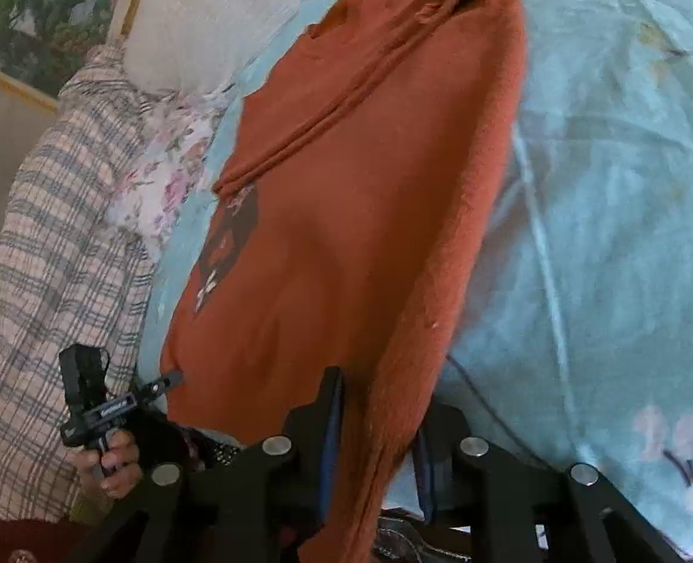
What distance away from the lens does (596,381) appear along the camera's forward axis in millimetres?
77

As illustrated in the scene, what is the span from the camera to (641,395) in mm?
66

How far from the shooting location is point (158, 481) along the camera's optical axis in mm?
66

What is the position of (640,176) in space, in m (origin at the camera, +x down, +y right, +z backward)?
(-0.031, 0.086, -0.079)

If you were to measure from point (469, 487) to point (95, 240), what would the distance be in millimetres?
930

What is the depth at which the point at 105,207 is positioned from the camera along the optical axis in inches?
30.11

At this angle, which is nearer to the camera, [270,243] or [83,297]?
[270,243]

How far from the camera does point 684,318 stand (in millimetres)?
61

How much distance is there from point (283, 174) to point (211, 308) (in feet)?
0.465

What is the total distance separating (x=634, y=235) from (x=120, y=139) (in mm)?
1071

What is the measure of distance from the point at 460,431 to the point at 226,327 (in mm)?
237

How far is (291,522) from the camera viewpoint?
0.068m

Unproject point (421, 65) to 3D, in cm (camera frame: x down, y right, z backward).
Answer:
(-14.1, 4.7, -20.5)

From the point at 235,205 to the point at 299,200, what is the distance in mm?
178

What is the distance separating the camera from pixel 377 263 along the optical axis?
16.2 cm

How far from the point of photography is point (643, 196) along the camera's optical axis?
0.077m

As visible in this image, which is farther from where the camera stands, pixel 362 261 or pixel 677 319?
pixel 362 261

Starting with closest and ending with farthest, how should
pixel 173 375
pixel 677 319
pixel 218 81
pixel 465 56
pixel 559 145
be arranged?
pixel 677 319 < pixel 559 145 < pixel 465 56 < pixel 173 375 < pixel 218 81

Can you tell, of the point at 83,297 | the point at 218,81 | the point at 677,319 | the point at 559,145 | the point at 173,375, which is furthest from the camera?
the point at 218,81

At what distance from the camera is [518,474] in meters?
0.066

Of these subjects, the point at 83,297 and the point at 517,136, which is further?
the point at 83,297

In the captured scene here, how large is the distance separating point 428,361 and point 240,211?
1.076ft

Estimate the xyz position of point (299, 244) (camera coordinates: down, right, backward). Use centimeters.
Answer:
(-2.4, -3.0, -23.3)
